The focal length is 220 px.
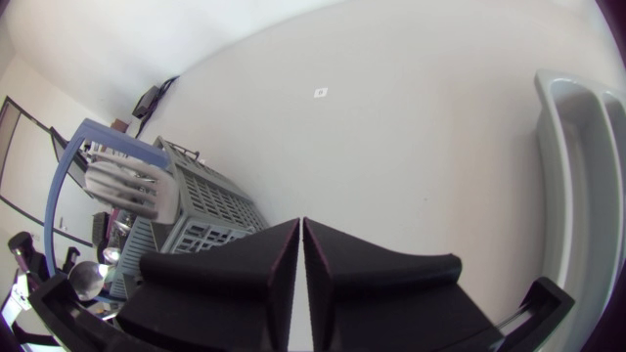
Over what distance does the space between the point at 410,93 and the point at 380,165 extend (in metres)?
0.091

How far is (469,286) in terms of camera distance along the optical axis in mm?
116

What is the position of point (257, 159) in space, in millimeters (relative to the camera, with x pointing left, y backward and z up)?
(61, -288, 6)

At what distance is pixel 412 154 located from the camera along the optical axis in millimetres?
188

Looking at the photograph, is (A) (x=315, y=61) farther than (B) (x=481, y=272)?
Yes

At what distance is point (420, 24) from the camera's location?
0.804 feet

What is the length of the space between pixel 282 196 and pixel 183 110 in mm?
459

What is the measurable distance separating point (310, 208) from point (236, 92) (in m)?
0.297

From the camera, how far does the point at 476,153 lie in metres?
0.153

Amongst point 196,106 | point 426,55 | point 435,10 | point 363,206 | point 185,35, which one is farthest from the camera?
point 185,35

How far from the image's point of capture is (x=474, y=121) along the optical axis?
6.44 inches

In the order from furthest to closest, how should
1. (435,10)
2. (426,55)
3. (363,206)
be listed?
(435,10) > (426,55) > (363,206)

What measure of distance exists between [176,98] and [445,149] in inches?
29.75

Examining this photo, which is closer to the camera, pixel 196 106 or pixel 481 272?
pixel 481 272

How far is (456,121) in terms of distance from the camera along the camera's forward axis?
0.174 meters

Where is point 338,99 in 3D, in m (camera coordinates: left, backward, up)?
(-0.042, -0.260, 0.080)

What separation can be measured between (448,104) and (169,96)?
2.836 ft

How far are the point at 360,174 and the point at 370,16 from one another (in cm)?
28.9

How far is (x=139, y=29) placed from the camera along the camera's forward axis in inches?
20.44

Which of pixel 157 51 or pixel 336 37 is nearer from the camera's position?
pixel 336 37

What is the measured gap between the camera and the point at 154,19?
479mm

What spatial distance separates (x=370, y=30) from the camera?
289mm

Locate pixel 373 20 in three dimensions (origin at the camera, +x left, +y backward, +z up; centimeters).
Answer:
(-11.4, -29.9, 24.0)
